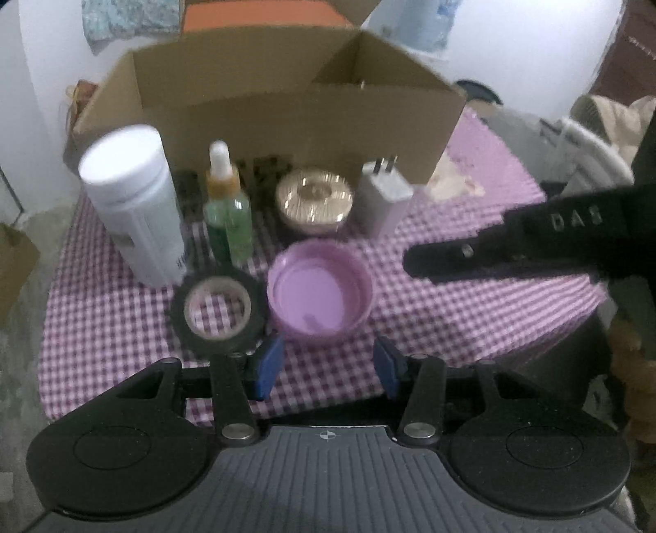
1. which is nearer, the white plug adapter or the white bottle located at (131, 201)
the white bottle
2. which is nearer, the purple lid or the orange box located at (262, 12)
the purple lid
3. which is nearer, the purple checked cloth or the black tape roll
the black tape roll
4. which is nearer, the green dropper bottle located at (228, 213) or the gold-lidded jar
the green dropper bottle
